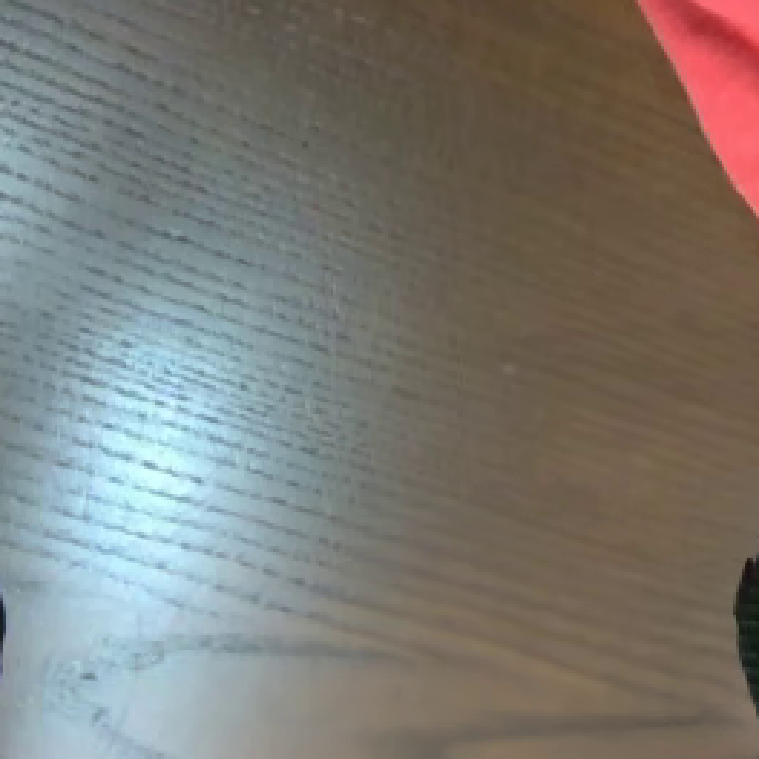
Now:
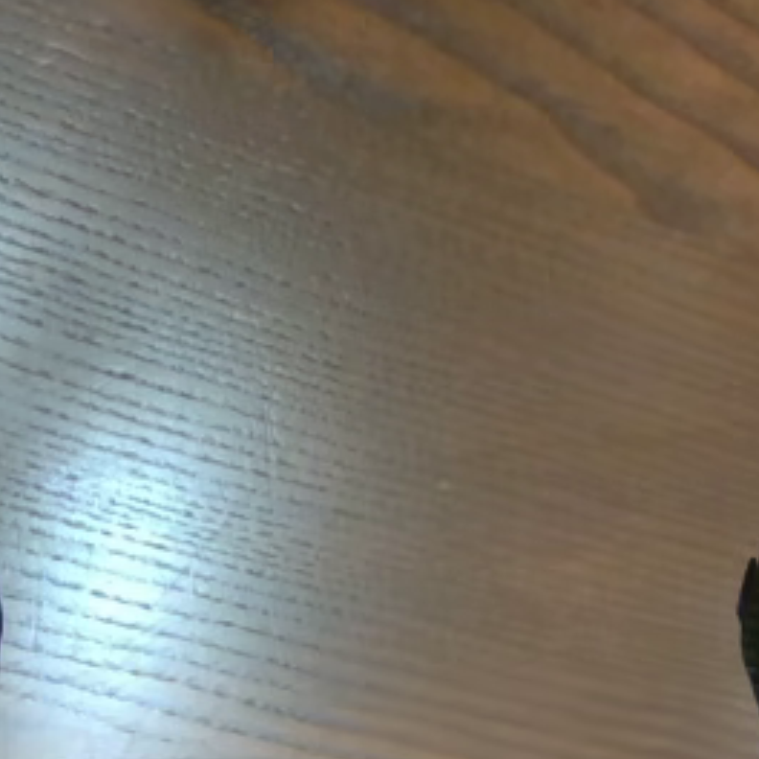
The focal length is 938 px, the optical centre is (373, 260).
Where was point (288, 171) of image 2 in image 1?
[362, 21]
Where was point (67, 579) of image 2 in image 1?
[119, 449]
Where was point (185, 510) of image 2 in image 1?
[240, 383]
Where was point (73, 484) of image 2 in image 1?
[126, 351]
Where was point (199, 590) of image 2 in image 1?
[252, 466]
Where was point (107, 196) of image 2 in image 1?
[169, 43]
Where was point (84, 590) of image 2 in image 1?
[136, 461]
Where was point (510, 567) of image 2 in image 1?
[570, 457]
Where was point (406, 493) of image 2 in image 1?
[468, 375]
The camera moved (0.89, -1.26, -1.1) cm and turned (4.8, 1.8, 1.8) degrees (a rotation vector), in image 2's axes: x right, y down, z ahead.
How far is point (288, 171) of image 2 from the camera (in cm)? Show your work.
Same point in image 1: (362, 21)
Lens distortion: small
Corrected for the turn = (362, 21) rotated by (-4.8, -1.8, -1.8) degrees = (327, 104)
Parallax in y = 104 - 171 = -67 px
Pixels from centre = 104 - 260 = -156 px
Depth = (focal length × move down - pixels from centre × move ahead) / parallax = (938 × (-1.26) - (-156) × (-1.1)) / (-67) = (-1181.88 - 171.6) / (-67) = -1353.48 / (-67) = 20.2 cm
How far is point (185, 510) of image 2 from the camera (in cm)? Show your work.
Same point in image 1: (240, 383)
Lens distortion: small
Corrected for the turn = (240, 383) rotated by (-4.8, -1.8, -1.8) degrees = (213, 470)
Parallax in y = 470 - 510 = -40 px
Pixels from centre = 470 - 260 = 210 px
Depth = (focal length × move down - pixels from centre × move ahead) / parallax = (938 × (-1.26) - 210 × (-1.1)) / (-40) = (-1181.88 - (-231)) / (-40) = -950.88 / (-40) = 23.8 cm
